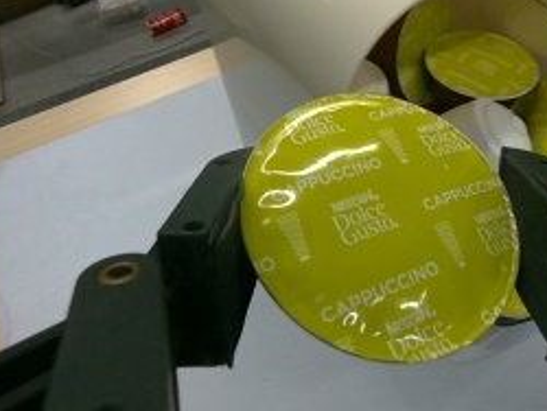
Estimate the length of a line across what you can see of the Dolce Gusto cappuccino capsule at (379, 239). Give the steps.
True size: about 5.1 cm
Edge pixels: (379, 95), (379, 359)
Size in pixels = 359 - 95 = 264 px
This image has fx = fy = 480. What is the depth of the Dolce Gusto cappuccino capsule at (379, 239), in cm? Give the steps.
Depth = focal length * true size / size in pixels = 480 * 5.1 / 264 = 9.3 cm
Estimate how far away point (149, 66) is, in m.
1.604
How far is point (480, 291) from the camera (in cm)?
8.4
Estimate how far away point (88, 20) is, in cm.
184.1
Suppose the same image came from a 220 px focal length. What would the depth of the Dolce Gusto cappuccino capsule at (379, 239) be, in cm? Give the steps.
Depth = focal length * true size / size in pixels = 220 * 5.1 / 264 = 4.2 cm
